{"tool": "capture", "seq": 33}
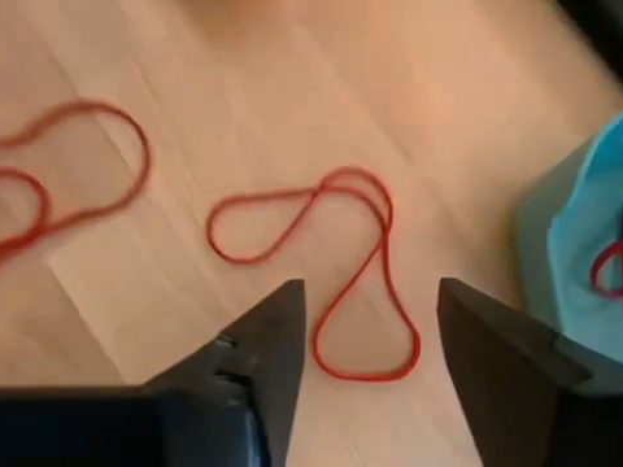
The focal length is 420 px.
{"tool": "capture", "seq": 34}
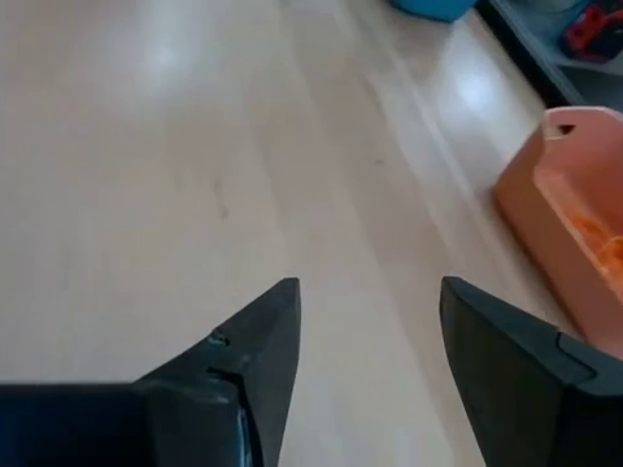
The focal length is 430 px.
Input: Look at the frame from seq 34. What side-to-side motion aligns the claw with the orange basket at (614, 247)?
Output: 6.6 inches to the right, roughly.
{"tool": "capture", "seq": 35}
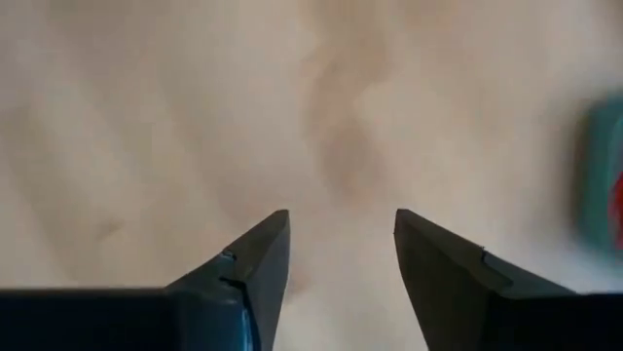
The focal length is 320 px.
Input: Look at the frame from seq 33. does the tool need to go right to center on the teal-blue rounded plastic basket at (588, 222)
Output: yes
